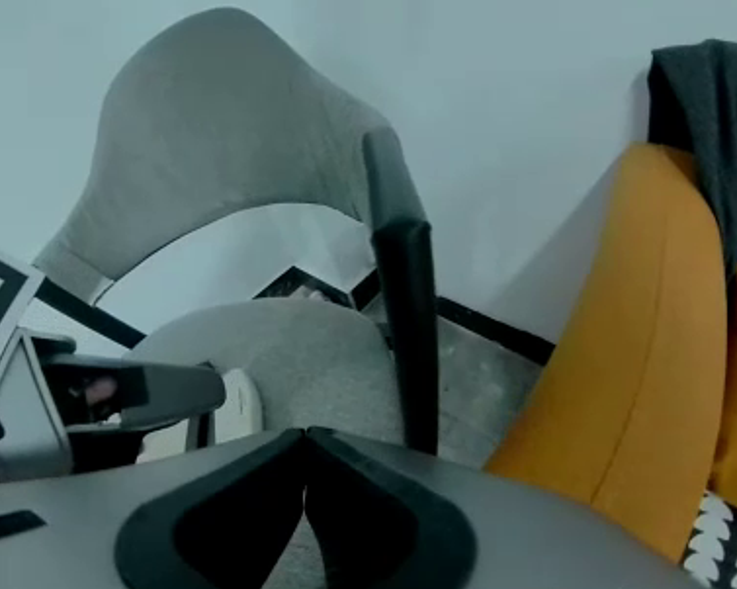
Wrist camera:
**Tell me how far into the scene the spot at pixel <522, 212> sits, measured from the camera. Use a full sentence.**
The range from the camera to the spot at pixel <522, 212> is 19 inches.

**Tell me how far into the scene the spot at pixel <124, 413> sits, measured from the camera. Use a full sentence.**
The range from the camera to the spot at pixel <124, 413> is 4 inches.

**Tell me how far into the scene the spot at pixel <126, 298> sits, measured from the camera. Use a full sentence.**
The range from the camera to the spot at pixel <126, 298> is 24 inches.

**Tell me how far into the scene the spot at pixel <335, 51> sits, measured from the camera. Use a full sentence.**
The range from the camera to the spot at pixel <335, 51> is 18 inches.

**Tell me how far into the scene the spot at pixel <526, 368> sits, measured from the camera. Use a full sentence.**
The range from the camera to the spot at pixel <526, 368> is 27 inches.

**Tell me how far into the scene the spot at pixel <345, 77> sits, measured from the camera. Use a full sentence.**
The range from the camera to the spot at pixel <345, 77> is 19 inches.

**How much distance separates the camera from the spot at pixel <75, 245>? Use a full sentence.**
The distance from the camera to the spot at pixel <75, 245> is 12 inches.

**What's the spatial distance between the spot at pixel <124, 413> and the spot at pixel <335, 51>? Use a full sentence.**
The vector from the spot at pixel <124, 413> to the spot at pixel <335, 51> has a length of 24 inches.

